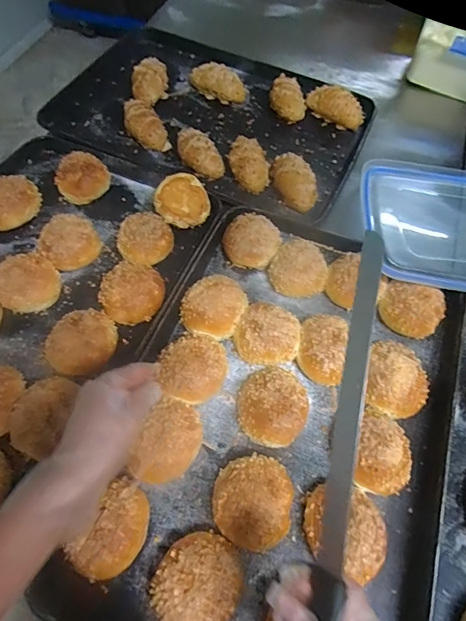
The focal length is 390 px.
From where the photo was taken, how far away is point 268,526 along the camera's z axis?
41.3 cm

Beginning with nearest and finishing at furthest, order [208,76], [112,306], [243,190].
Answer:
[112,306] → [243,190] → [208,76]

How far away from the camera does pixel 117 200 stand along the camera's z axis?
0.70 metres

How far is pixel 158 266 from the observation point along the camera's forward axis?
63.7cm

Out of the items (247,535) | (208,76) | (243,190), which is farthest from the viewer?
(208,76)

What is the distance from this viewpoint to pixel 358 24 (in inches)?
44.16

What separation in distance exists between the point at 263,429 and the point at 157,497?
0.15 metres

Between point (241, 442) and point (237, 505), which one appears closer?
point (237, 505)

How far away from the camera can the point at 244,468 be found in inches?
17.59

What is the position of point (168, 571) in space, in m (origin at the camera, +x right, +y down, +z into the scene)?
(-0.065, 0.262, 0.390)

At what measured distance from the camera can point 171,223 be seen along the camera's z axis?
63.7 cm

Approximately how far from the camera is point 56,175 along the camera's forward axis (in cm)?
68.0

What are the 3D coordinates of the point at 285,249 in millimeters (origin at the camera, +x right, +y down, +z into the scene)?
(81, -94, 598)

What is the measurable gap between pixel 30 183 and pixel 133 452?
50.2cm

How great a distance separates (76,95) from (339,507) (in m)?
0.91

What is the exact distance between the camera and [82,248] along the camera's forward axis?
603 millimetres

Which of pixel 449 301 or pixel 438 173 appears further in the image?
pixel 438 173

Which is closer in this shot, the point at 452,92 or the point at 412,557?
the point at 412,557

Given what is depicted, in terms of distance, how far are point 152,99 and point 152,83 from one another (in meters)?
0.04

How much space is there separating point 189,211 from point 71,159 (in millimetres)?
231

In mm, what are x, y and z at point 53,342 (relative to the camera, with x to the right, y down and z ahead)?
(-239, 42, 518)

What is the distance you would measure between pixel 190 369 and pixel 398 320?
305 mm

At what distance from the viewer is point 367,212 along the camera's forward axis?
2.104ft
